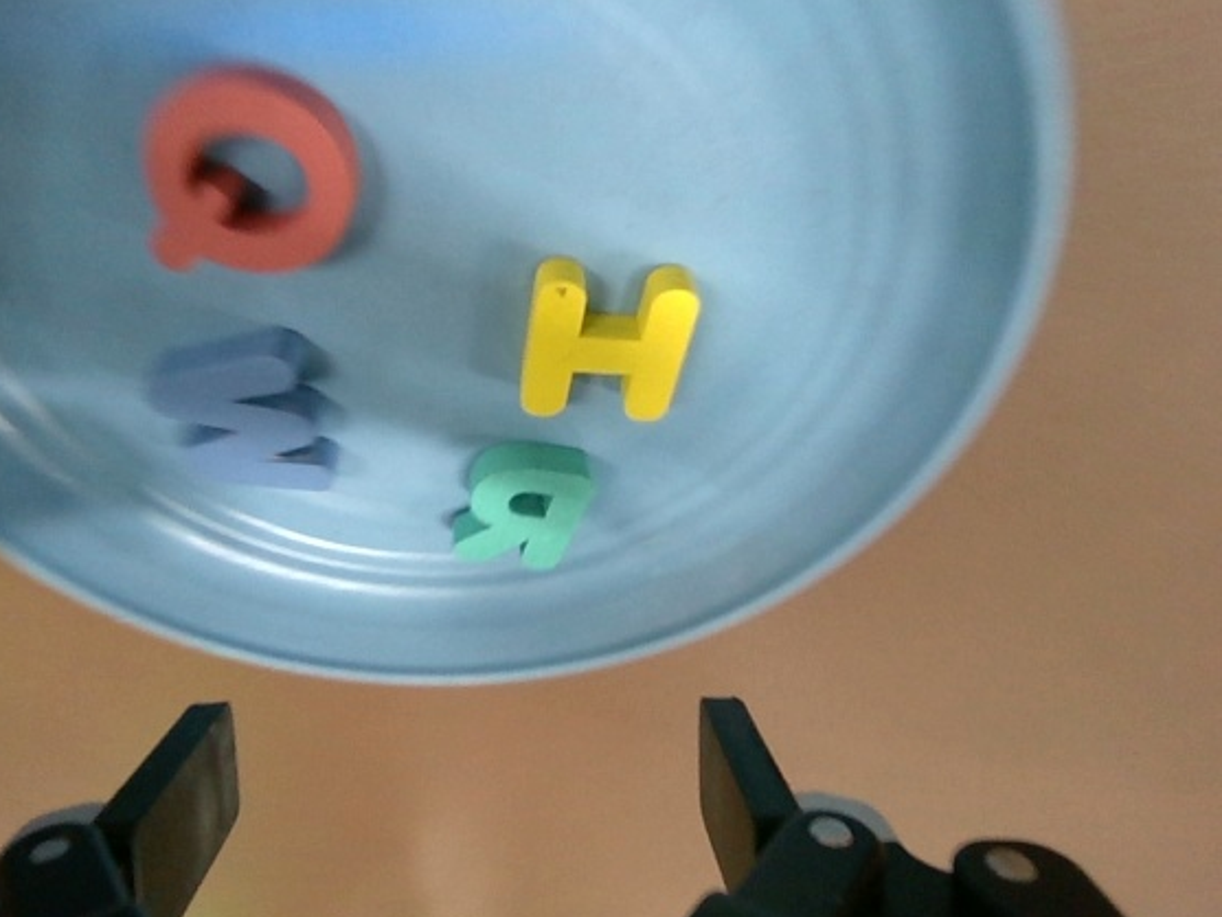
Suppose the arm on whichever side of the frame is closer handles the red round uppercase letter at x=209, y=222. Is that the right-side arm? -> no
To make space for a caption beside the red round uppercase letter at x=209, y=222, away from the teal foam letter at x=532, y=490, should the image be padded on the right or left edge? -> left
